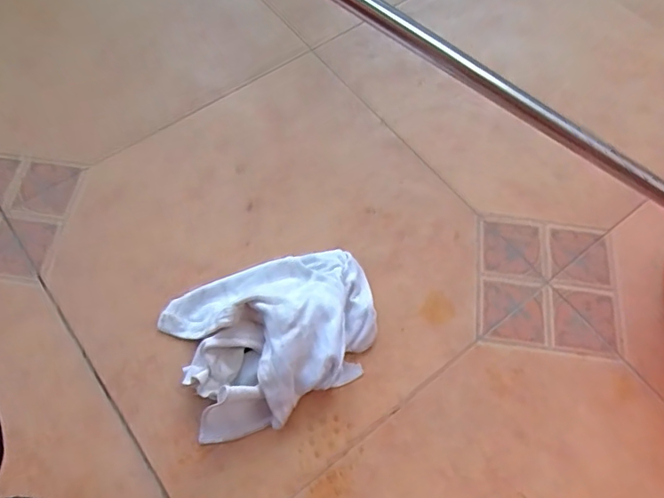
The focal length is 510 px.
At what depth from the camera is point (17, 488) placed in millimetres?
524

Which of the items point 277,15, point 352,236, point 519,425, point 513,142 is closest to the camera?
point 519,425

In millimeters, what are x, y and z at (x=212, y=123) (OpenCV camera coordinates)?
(-173, -183, 745)

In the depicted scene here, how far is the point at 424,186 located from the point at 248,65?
0.33 meters

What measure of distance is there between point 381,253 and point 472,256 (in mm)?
117

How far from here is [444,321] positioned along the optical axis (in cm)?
62.2

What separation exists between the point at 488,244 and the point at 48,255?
0.56m

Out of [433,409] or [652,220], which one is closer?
[433,409]

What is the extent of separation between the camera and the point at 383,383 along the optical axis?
22.94 inches

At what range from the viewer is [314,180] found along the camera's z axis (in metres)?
0.70

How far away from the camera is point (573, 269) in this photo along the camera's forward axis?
658 millimetres

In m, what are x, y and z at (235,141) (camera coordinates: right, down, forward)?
(-0.139, -0.153, 0.734)

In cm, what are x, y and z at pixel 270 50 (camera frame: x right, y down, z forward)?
(-9.5, -30.9, 79.8)

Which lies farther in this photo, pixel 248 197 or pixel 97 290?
pixel 248 197

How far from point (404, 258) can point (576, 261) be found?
0.734 feet

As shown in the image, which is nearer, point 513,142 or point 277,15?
point 513,142

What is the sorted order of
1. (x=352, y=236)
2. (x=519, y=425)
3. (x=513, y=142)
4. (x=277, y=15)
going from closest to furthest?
1. (x=519, y=425)
2. (x=352, y=236)
3. (x=513, y=142)
4. (x=277, y=15)

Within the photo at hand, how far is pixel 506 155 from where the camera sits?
72.5 cm

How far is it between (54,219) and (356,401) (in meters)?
0.45

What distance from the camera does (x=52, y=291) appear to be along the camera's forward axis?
0.62m

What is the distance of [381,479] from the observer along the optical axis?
54.7 centimetres

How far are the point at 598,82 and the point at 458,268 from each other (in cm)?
40.1

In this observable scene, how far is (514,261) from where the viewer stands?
2.156 ft
